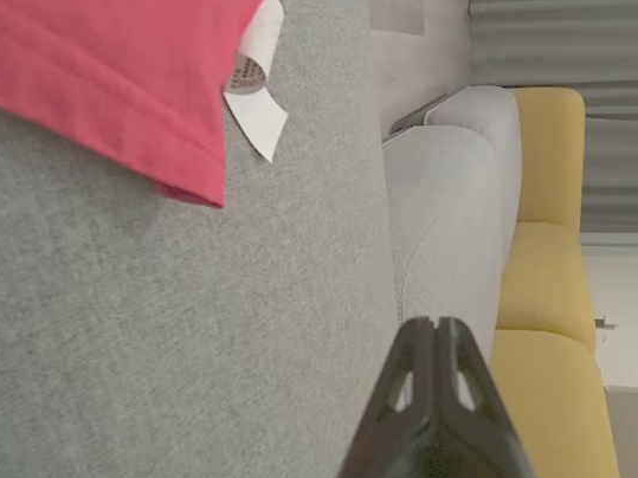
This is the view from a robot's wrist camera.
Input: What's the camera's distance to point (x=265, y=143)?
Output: Maybe 8.7 inches.
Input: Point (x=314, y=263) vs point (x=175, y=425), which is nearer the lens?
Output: point (x=175, y=425)
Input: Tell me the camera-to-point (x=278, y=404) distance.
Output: The camera is 8.9 inches from point (x=278, y=404).
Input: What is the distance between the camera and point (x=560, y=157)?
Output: I'd say 104.2 inches.
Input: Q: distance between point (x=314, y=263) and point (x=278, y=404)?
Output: Straight line: 2.6 inches.
